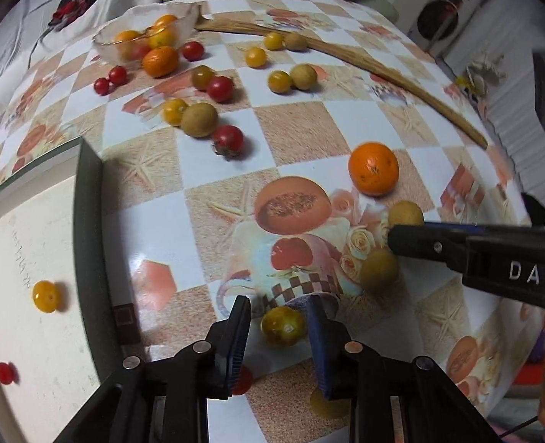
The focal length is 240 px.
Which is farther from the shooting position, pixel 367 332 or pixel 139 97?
pixel 139 97

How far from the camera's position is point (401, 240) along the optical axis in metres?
0.122

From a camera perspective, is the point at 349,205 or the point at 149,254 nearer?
the point at 149,254

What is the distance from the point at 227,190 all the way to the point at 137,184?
0.219 ft

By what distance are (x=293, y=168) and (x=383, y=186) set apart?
6.5 cm

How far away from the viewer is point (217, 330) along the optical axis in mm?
89

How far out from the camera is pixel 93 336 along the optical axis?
0.086m

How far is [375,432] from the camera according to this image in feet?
0.118

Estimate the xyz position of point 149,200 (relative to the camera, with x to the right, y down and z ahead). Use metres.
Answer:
(-0.084, -0.015, 0.145)

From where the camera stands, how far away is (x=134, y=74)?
0.188 metres

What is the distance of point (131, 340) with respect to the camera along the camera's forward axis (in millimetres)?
114

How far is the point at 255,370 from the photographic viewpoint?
120 millimetres

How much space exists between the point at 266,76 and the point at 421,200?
0.604 feet

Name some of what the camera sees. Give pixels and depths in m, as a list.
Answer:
- yellow cherry tomato (283, 325): 0.114 m
- dark-rimmed white tray (88, 224): 0.115 m

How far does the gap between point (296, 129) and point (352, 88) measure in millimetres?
102

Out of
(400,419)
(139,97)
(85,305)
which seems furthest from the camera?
(139,97)

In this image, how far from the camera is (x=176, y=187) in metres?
0.151

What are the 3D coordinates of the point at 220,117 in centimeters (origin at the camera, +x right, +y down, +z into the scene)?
(-4.2, -8.5, 17.6)
